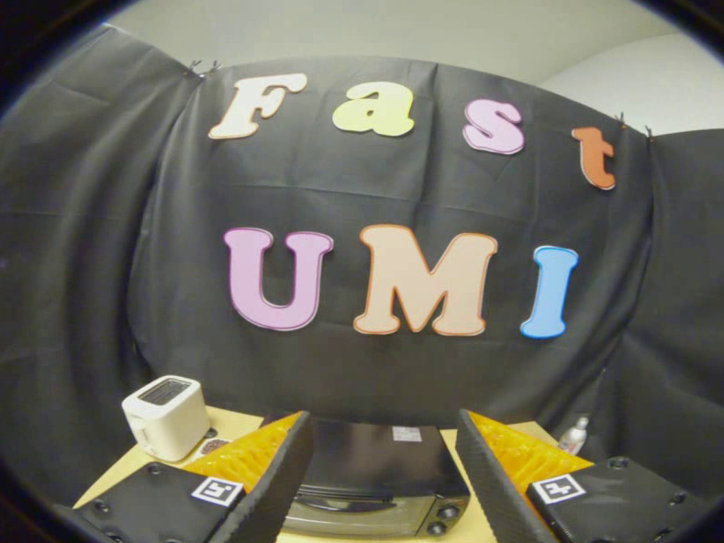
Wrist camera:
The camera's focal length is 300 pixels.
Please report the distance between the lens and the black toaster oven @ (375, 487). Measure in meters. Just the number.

0.313

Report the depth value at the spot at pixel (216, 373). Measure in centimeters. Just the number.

77.4

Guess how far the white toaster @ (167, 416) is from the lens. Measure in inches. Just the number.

18.1

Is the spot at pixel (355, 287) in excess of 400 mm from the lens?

Yes.

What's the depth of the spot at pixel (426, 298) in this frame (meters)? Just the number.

0.739

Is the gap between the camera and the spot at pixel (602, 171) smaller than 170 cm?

Yes.

